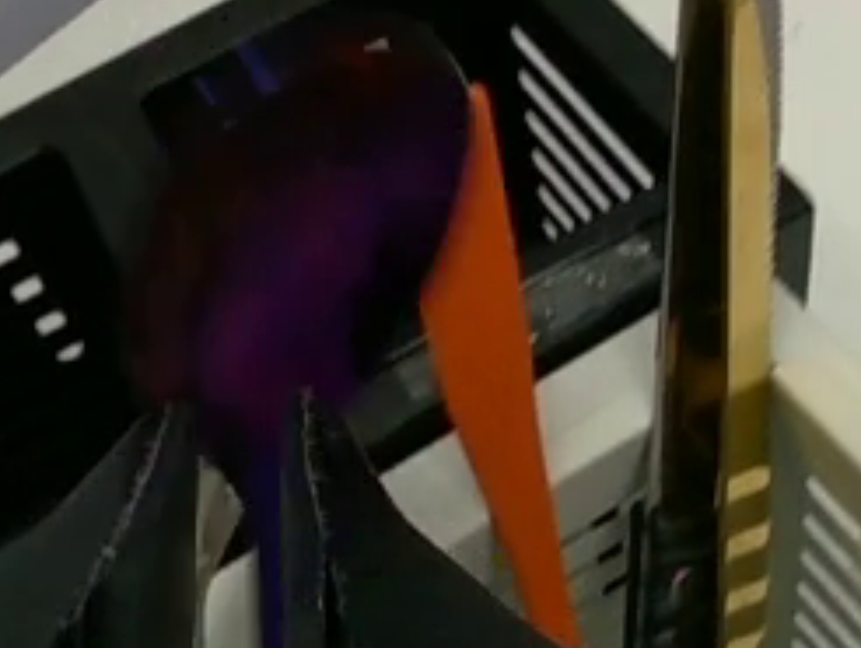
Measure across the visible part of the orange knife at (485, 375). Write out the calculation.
Physical size ≈ 1.3 cm
Edge pixels: (439, 384), (532, 367)
Apparent size = √((532 - 439)² + (384 - 367)²) = 95 px
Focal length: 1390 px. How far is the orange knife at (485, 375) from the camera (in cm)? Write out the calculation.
Depth = focal length · physical size / apparent size = 1390 · 1.3 / 95 = 19.0 cm
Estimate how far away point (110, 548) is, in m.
0.102
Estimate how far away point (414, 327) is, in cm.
18.9
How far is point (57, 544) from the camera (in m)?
0.102
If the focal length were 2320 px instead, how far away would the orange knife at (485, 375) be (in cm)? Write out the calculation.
Depth = focal length · physical size / apparent size = 2320 · 1.3 / 95 = 31.7 cm
